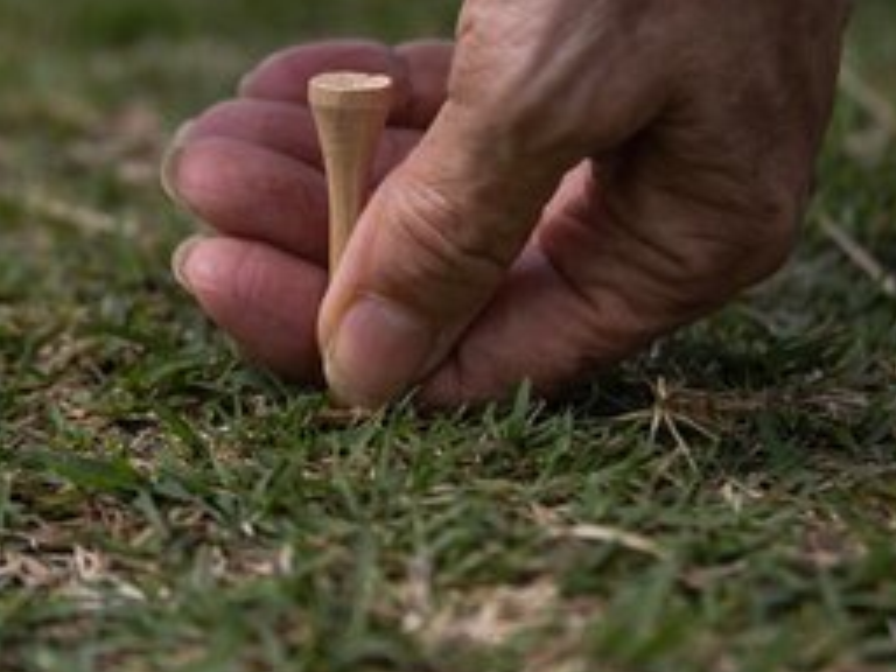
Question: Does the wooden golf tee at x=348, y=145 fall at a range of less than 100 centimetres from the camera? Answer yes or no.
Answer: yes

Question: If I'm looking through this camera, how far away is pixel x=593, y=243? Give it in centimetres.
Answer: 60.2 centimetres

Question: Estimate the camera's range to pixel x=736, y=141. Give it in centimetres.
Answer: 58.1 centimetres

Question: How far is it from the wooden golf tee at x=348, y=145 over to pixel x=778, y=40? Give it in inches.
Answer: 2.9 inches

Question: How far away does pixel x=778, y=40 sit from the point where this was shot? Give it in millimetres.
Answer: 578 millimetres

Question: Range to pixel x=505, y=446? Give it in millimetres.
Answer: 608 millimetres

